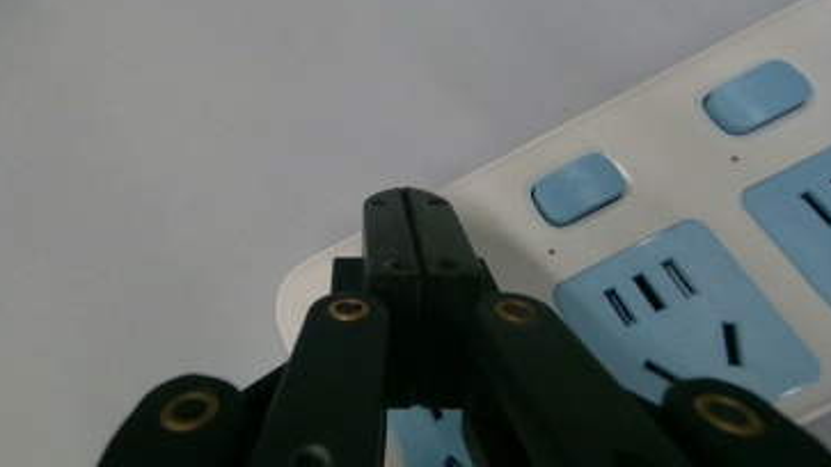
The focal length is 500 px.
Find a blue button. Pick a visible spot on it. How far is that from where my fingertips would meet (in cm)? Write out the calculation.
Where the fingertips would meet: at (391, 221), depth ~ 11.2 cm
Blue button: at (768, 90), depth ~ 10.4 cm
Ahead = object depth - fingertip depth = 10.4 - 11.2 = -0.8 cm
Right of the fingertips ~ 7.9 cm
Down from the fingertips ~ -2.8 cm
Distance = sqrt(ahead**2 + right**2 + down**2) = sqrt((-0.8)**2 + 7.9**2 + (-2.8)**2) = 8.4 cm
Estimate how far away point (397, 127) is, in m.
0.156
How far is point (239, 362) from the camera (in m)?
0.145
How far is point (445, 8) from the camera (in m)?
0.166
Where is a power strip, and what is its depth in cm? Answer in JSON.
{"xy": [701, 152], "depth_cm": 10.4}
